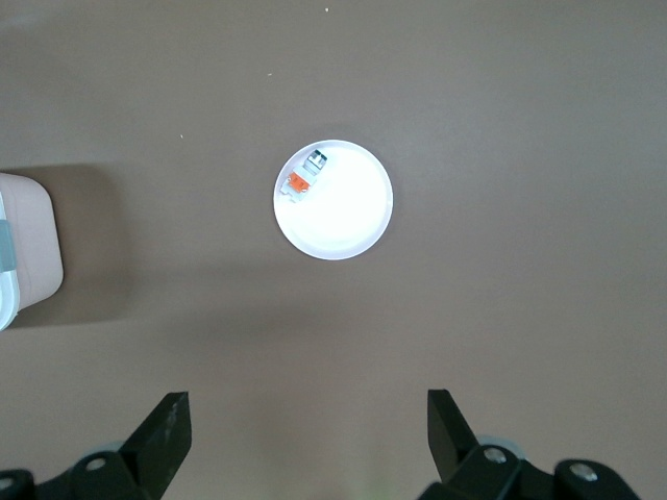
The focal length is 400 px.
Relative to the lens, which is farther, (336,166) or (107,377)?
(107,377)

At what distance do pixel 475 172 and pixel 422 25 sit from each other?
0.237 m

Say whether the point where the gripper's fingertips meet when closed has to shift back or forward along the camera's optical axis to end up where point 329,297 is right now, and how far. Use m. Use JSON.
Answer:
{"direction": "forward", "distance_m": 0.496}

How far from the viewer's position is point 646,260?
2.137 feet

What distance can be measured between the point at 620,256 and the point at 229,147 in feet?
2.142

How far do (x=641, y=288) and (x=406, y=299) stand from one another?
1.269 feet

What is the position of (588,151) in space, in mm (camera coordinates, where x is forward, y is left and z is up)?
(630, -398, 158)

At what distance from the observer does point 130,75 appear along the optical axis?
0.617 metres

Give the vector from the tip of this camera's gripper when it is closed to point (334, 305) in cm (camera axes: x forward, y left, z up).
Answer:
(49.8, -0.7, -2.9)

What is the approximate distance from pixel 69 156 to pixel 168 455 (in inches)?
25.94

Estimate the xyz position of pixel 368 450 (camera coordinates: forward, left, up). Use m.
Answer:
(0.693, -0.056, -0.344)

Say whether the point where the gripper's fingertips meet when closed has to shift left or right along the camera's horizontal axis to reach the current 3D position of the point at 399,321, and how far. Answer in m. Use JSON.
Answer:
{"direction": "right", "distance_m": 0.115}

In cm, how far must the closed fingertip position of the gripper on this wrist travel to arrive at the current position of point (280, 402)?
56.1

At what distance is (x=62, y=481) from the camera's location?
103mm

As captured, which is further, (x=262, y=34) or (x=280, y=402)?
(x=280, y=402)

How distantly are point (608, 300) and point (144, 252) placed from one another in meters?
0.764

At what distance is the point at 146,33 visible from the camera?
0.610 m

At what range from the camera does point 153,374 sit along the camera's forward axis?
2.221 ft

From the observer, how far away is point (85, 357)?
67.3 cm

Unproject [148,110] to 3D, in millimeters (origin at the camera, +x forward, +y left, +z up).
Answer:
(624, 292, 219)

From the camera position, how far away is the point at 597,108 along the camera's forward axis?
0.622m

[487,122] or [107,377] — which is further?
[107,377]

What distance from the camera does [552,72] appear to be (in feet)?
2.020

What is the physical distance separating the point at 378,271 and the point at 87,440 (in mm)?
583

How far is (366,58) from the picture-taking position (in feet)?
2.015
